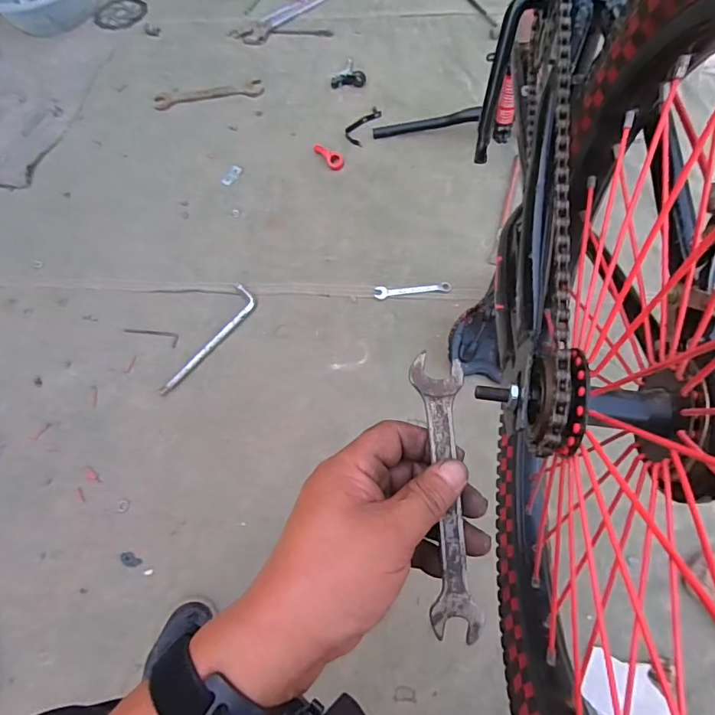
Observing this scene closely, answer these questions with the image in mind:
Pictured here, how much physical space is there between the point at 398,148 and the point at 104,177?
0.645 metres

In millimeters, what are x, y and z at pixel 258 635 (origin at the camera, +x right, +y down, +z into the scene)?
(-44, 124, 214)

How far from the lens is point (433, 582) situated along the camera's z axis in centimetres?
66.8

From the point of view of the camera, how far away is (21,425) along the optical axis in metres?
0.830

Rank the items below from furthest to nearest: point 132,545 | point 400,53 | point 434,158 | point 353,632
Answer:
1. point 400,53
2. point 434,158
3. point 132,545
4. point 353,632

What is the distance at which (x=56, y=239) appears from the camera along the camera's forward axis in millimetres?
975

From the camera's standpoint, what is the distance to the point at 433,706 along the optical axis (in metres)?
0.625

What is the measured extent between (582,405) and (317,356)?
2.042ft

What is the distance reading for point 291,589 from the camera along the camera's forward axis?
220 millimetres

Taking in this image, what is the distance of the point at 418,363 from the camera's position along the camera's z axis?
0.276 m

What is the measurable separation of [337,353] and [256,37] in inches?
34.96

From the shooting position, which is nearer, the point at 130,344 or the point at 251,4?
the point at 130,344

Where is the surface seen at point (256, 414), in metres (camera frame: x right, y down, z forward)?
(-0.175, 0.099, 0.830)

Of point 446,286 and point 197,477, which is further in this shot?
point 446,286

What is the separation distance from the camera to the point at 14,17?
1.204 m

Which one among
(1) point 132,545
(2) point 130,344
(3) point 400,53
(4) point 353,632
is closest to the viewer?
(4) point 353,632

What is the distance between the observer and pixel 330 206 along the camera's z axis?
3.226 feet

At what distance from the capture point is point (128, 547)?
744 millimetres

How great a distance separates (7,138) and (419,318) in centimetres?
102.8

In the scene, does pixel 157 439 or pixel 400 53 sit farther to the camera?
pixel 400 53

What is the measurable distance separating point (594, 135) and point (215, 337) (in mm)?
680

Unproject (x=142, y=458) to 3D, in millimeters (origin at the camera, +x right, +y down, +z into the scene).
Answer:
(-357, 169, 796)

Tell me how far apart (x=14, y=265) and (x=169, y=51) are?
0.660 m
